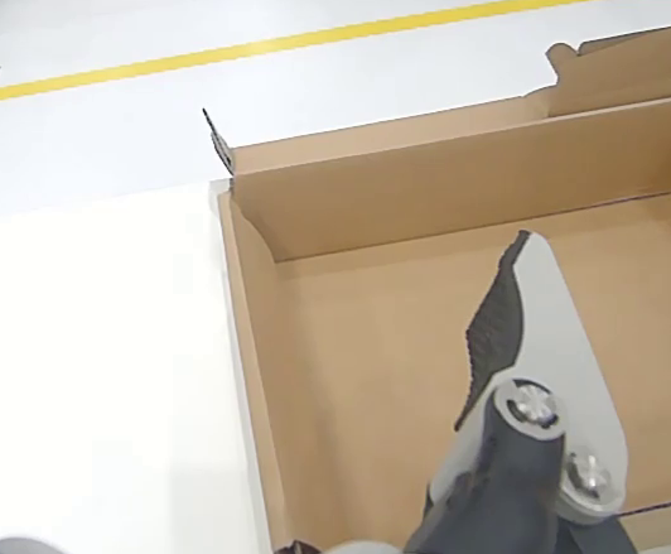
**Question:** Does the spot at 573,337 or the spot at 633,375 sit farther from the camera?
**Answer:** spot at 633,375

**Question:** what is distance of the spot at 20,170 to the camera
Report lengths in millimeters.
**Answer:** 1613

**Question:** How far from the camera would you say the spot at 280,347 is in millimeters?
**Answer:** 324

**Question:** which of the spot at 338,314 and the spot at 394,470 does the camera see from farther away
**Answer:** spot at 338,314

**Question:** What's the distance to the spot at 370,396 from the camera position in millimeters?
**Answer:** 345

